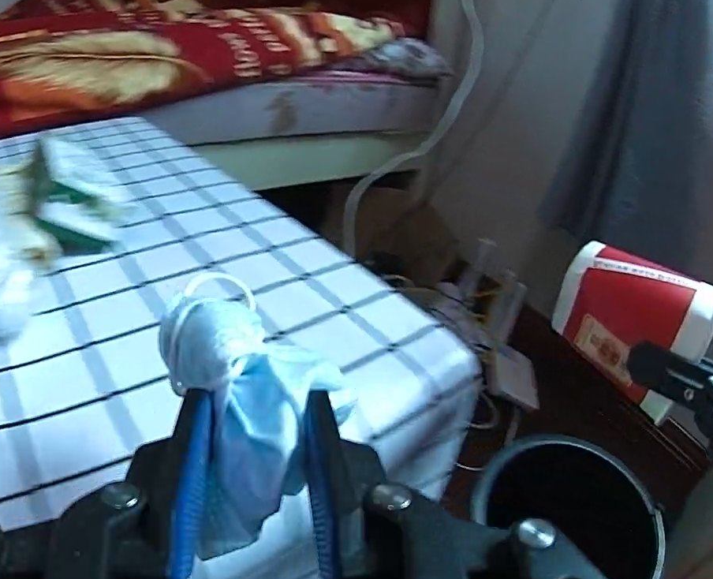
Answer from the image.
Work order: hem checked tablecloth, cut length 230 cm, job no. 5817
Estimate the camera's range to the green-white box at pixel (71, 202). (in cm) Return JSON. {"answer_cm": 25.1}
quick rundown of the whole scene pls A gripper is holding a crumpled light-blue item over a table with a white and dark checked cloth. A bed with a red and gold cover sits behind it, with cables and clutter on the floor nearby. On the right there's a red and white container held by another gripper, above a dark open bin.
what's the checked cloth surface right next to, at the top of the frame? It's next to a bed with a red and gold patterned cover.
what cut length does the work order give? The work order gives a cut length of 230 cm.
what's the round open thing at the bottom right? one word Bin
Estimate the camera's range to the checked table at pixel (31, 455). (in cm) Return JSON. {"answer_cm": 15.4}
